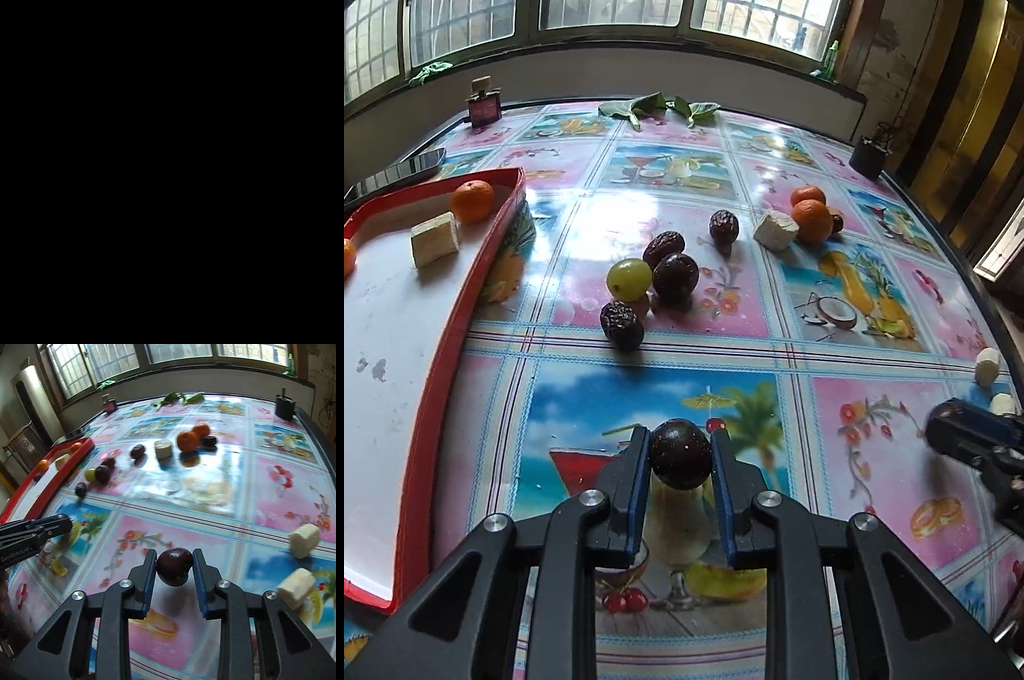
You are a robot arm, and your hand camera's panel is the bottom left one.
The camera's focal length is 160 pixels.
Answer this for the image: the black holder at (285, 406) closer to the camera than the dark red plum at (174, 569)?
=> Nope
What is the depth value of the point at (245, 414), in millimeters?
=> Roughly 306 millimeters.
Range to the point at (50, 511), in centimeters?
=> Estimated at 23.5 centimeters.
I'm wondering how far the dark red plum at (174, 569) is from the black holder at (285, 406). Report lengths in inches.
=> My estimate is 17.8 inches.
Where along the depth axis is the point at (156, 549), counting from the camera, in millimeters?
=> The depth is 153 millimeters.
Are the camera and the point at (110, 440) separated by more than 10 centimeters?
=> Yep
